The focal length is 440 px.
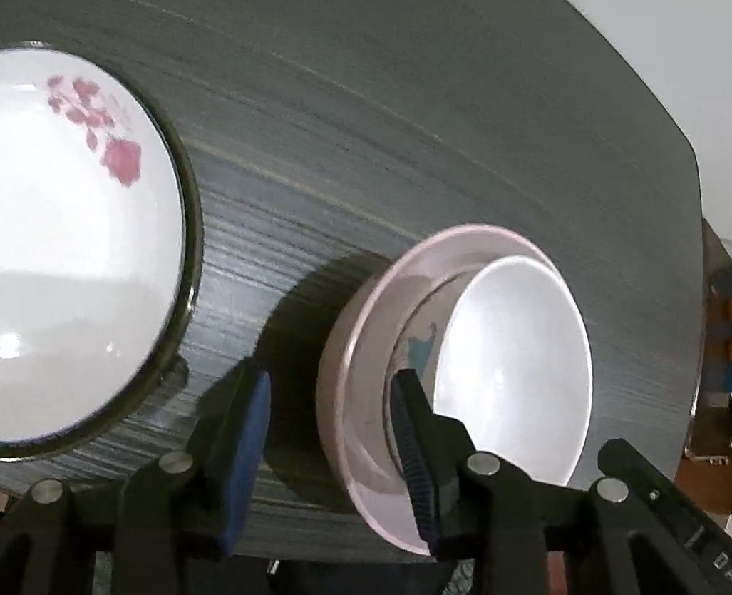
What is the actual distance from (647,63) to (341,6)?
0.45 meters

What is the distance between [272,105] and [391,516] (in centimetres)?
21.1

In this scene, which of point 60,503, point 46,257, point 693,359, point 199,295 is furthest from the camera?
point 693,359

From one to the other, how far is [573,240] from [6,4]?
44.5 cm

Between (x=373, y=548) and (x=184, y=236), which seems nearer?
(x=184, y=236)

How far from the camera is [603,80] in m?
0.41

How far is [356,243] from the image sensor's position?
243 mm

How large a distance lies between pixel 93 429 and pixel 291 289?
0.391ft

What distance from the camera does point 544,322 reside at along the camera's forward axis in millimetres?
196

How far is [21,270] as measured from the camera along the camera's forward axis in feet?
0.49

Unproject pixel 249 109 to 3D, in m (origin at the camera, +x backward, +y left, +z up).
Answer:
(-0.215, 0.062, 0.101)

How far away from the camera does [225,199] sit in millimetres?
207

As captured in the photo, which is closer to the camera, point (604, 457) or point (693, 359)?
point (604, 457)

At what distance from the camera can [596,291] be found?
356 mm

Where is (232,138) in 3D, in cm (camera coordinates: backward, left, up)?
(-21.1, 6.9, 8.2)

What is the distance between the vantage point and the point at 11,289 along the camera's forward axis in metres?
0.15

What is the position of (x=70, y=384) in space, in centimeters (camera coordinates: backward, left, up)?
(-14.7, 11.8, -3.8)

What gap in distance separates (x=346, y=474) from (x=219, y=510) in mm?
85

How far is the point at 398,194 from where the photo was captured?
0.849 feet

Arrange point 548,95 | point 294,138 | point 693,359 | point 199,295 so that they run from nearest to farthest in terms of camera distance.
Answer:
point 199,295 → point 294,138 → point 548,95 → point 693,359

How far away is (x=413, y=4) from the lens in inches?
10.85

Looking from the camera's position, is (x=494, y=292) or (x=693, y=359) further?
(x=693, y=359)

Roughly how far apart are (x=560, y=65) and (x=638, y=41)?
181 millimetres
